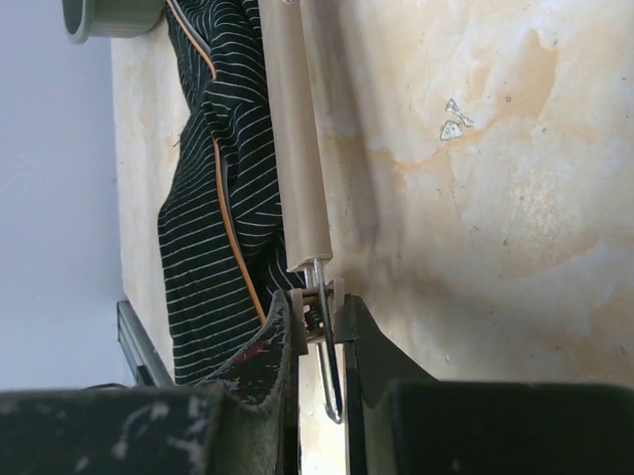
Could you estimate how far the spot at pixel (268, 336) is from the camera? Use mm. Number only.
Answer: 106
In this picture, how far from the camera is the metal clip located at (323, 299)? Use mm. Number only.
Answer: 136
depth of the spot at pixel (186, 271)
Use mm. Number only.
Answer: 199
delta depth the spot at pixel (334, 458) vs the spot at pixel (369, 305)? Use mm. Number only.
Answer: 28
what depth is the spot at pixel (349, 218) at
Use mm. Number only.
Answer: 174
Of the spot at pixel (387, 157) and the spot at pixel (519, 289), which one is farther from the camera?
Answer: spot at pixel (387, 157)
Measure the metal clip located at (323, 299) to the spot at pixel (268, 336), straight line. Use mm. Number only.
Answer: 33
